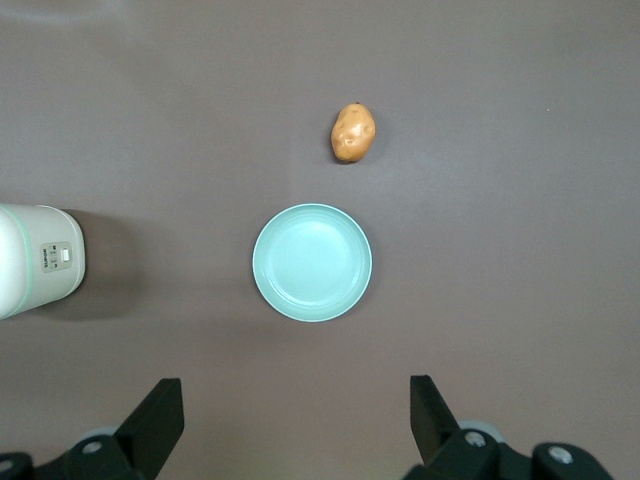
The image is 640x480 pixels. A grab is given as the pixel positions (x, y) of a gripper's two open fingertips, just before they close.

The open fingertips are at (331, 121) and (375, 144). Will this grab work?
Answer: Yes

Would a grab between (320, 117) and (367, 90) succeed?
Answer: No

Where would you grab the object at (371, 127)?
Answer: [[328, 124], [376, 146]]

